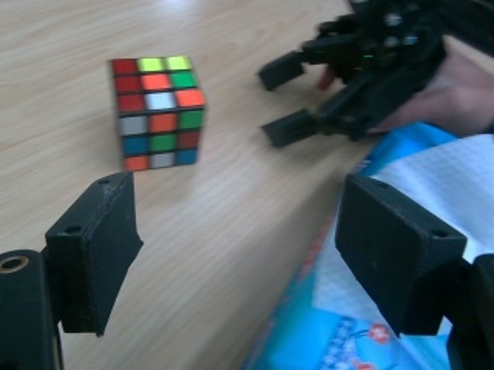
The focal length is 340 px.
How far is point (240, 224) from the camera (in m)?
0.23
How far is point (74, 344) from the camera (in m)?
0.18
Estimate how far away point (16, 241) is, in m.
0.20
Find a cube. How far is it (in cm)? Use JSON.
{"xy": [158, 113], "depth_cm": 20.5}
